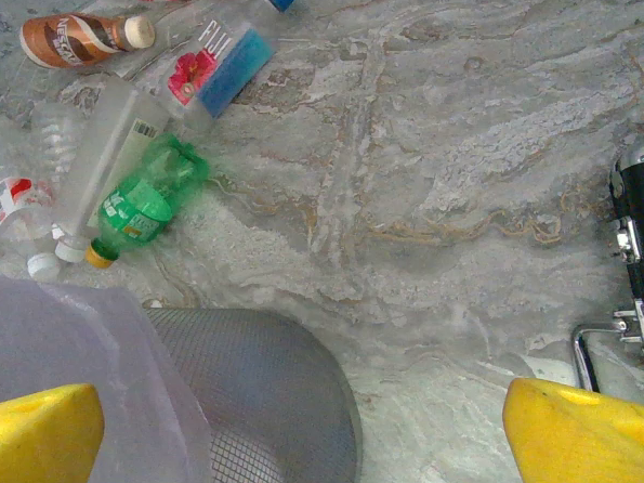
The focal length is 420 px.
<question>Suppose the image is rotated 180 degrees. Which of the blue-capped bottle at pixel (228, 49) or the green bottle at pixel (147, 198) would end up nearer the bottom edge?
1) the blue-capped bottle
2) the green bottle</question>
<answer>1) the blue-capped bottle</answer>
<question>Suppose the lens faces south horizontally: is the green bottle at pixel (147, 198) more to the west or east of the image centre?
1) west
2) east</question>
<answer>2) east</answer>
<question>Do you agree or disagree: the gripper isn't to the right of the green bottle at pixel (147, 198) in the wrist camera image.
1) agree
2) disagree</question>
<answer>2) disagree</answer>
